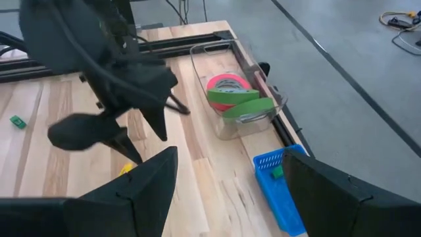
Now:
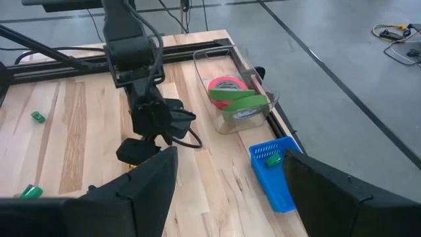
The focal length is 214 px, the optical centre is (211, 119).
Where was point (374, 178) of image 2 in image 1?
[380, 174]
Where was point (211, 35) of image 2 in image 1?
[211, 27]
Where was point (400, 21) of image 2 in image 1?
[410, 8]
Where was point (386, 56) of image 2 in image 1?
[394, 46]
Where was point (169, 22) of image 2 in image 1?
[167, 12]
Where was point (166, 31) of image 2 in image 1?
[163, 21]
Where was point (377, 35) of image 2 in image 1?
[385, 24]
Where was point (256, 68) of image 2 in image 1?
[260, 64]
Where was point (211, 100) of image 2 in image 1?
[210, 102]
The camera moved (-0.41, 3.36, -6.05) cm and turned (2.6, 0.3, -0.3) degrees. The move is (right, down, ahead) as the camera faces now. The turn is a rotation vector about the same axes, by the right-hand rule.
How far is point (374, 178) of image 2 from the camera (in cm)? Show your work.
In image 1: (380, 174)
Lens distortion: small
Corrected for the turn = (380, 174) rotated by (-2.6, -0.3, 0.3) degrees = (380, 185)
Shift in y = 185 - 178 = 7 px, too small to triangulate
Estimated depth ≈ 143.1 cm
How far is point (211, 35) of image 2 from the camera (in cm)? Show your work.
In image 1: (211, 27)
Lens distortion: small
Corrected for the turn = (211, 27) rotated by (-2.6, -0.3, 0.3) degrees = (210, 38)
Shift in y = 38 - 35 = 3 px, too small to triangulate
Estimated depth ≈ 87.3 cm
